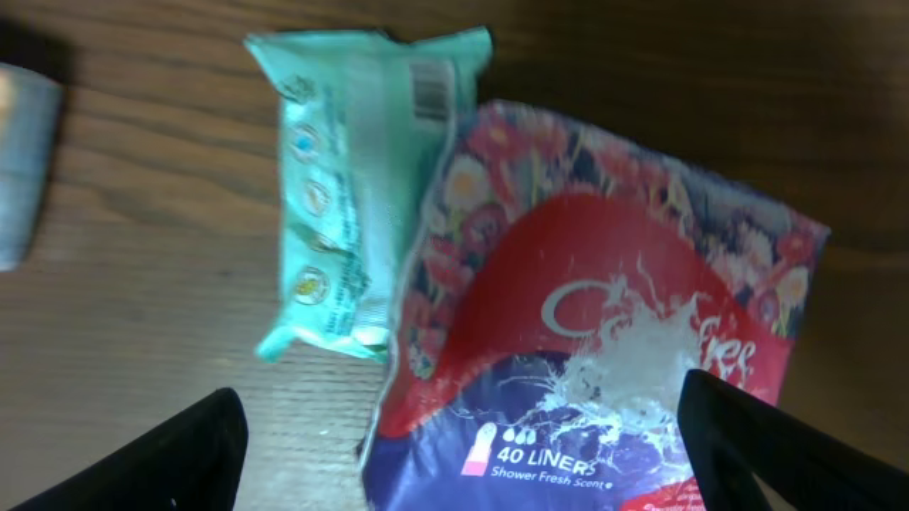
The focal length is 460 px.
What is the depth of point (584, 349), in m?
0.114
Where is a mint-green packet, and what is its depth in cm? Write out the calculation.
Position in the image: (377, 92)
Endpoints: (368, 32), (374, 358)
Span in the image = √((374 - 368)² + (358 - 32)²) = 326 px
Actual span ≈ 11.9 cm
Depth = focal length × actual span / span in the image = 460 × 11.9 / 326 = 16.8 cm
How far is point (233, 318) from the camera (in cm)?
18.4
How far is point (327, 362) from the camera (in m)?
0.188
